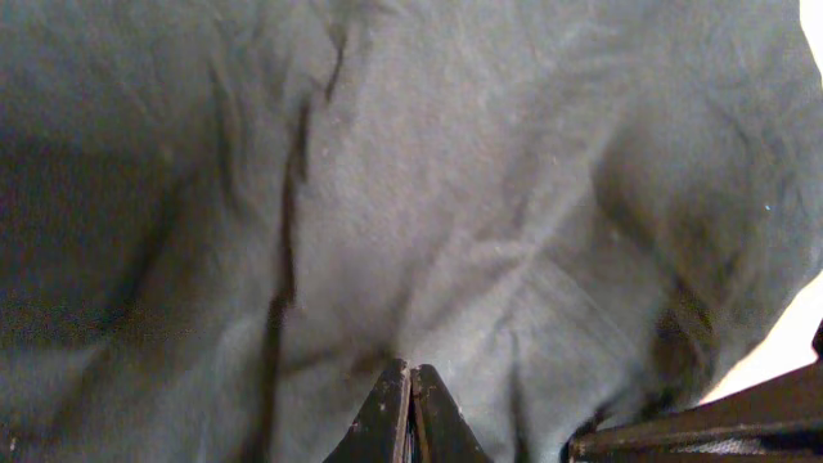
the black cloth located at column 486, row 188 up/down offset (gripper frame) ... Up 2.1 centimeters.
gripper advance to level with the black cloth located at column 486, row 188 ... 6.9 centimeters.
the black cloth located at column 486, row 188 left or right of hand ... Right.
